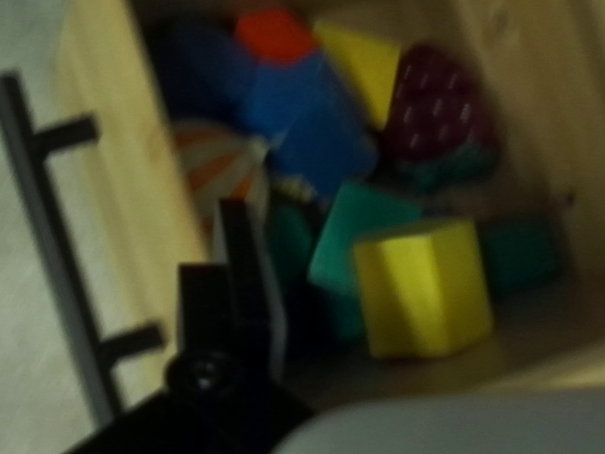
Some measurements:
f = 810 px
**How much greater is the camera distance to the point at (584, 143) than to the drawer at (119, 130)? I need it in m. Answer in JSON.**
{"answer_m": 0.10}

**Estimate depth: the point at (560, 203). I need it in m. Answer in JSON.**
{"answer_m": 0.35}

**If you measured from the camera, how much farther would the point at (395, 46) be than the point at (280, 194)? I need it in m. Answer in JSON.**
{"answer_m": 0.05}

